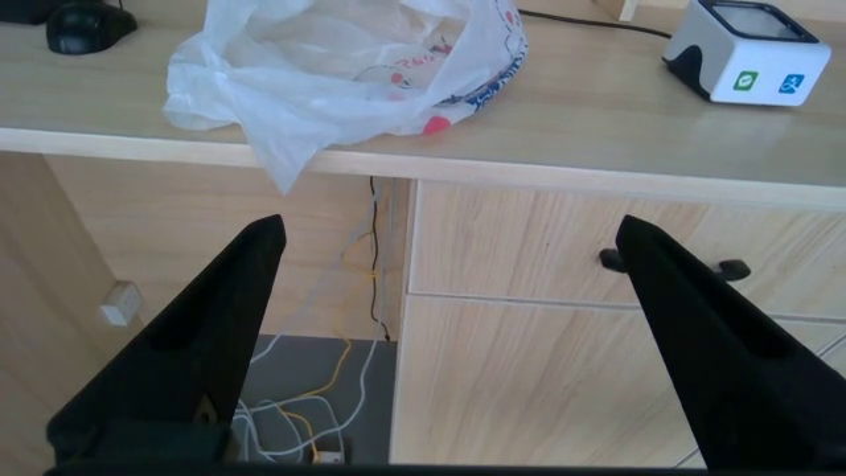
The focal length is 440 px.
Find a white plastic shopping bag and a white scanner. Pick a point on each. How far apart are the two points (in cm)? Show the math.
White plastic shopping bag: at (352, 66), depth ≈ 41.4 cm
White scanner: at (747, 53), depth ≈ 39.5 cm
Offset across the image ≈ 36.2 cm
Depth offset = 41.4 − 39.5 = 1.9 cm
Distance = √(offset across the image² + depth offset²) = √(36.2² + 1.9²) = 36.2 cm
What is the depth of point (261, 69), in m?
0.28
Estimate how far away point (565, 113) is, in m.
0.38
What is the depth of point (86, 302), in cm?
100.6
